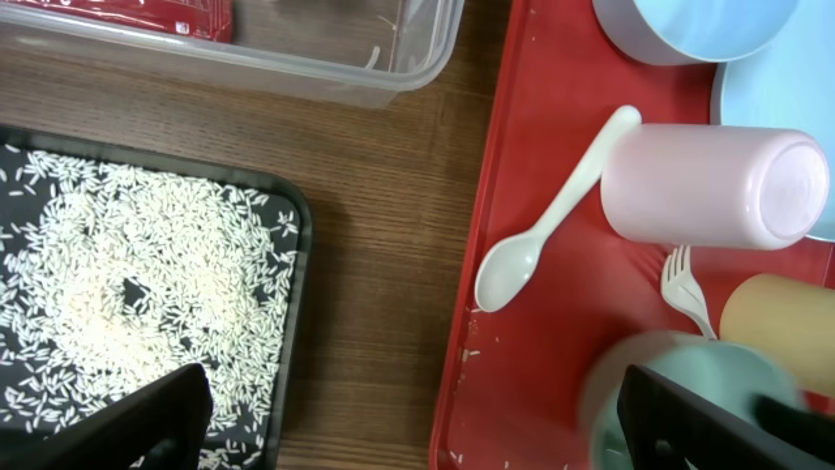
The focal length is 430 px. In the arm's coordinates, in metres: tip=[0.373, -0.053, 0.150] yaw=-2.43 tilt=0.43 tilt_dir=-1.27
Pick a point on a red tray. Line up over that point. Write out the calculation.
Red tray: pixel (590, 302)
Spot straight below the gripper: (367, 274)
Error right in the picture ≈ 0.148 m
Error up in the picture ≈ -0.021 m
Picture right, in the arm's axes = (cos(yaw), sin(yaw)) = (cos(-2.43), sin(-2.43)) = (-0.757, -0.653)
Picture up, in the arm's axes = (-sin(yaw), cos(yaw)) = (0.653, -0.757)
Move = error right × picture right + error up × picture up = 0.148 × (-0.757, -0.653) + (-0.021) × (0.653, -0.757) = (-0.126, -0.081) m
Goal = tip + move = (0.373, -0.053) + (-0.126, -0.081) = (0.247, -0.134) m
Distance to move = √((-0.126)² + (-0.081)²) = 0.150 m
Already lined up (within 0.02 m)? 0.150 ≥ 0.02, so no
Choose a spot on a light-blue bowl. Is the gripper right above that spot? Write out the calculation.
Light-blue bowl: pixel (775, 85)
Spot straight below the gripper: (367, 274)
Error right in the picture ≈ 0.278 m
Error up in the picture ≈ 0.128 m
Picture right, in the arm's axes = (cos(yaw), sin(yaw)) = (cos(-2.43), sin(-2.43)) = (-0.757, -0.653)
Picture up, in the arm's axes = (-sin(yaw), cos(yaw)) = (0.653, -0.757)
Move = error right × picture right + error up × picture up = 0.278 × (-0.757, -0.653) + 0.128 × (0.653, -0.757) = (-0.127, -0.278) m
Goal = tip + move = (0.373, -0.053) + (-0.127, -0.278) = (0.246, -0.331) m
Distance to move = √((-0.127)² + (-0.278)²) = 0.306 m
Lined up (within 0.02 m)? 0.306 ≥ 0.02, so no
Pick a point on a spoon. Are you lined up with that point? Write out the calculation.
Spoon: pixel (509, 263)
Spot straight below the gripper: (367, 274)
Error right in the picture ≈ 0.087 m
Error up in the picture ≈ 0.007 m
Picture right, in the arm's axes = (cos(yaw), sin(yaw)) = (cos(-2.43), sin(-2.43)) = (-0.757, -0.653)
Picture up, in the arm's axes = (-sin(yaw), cos(yaw)) = (0.653, -0.757)
Move = error right × picture right + error up × picture up = 0.087 × (-0.757, -0.653) + 0.007 × (0.653, -0.757) = (-0.061, -0.062) m
Goal = tip + move = (0.373, -0.053) + (-0.061, -0.062) = (0.312, -0.115) m
Distance to move = √((-0.061)² + (-0.062)²) = 0.087 m
Lined up (within 0.02 m)? 0.087 ≥ 0.02, so no
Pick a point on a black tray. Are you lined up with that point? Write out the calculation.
Black tray: pixel (28, 139)
Spot straight below the gripper: (367, 274)
Error right in the picture ≈ -0.173 m
Error up in the picture ≈ 0.072 m
Picture right, in the arm's axes = (cos(yaw), sin(yaw)) = (cos(-2.43), sin(-2.43)) = (-0.757, -0.653)
Picture up, in the arm's axes = (-sin(yaw), cos(yaw)) = (0.653, -0.757)
Move = error right × picture right + error up × picture up = -0.173 × (-0.757, -0.653) + 0.072 × (0.653, -0.757) = (0.178, 0.058) m
Goal = tip + move = (0.373, -0.053) + (0.178, 0.058) = (0.551, 0.005) m
Distance to move = √(0.178² + 0.058²) = 0.187 m
Lined up (within 0.02 m)? 0.187 ≥ 0.02, so no
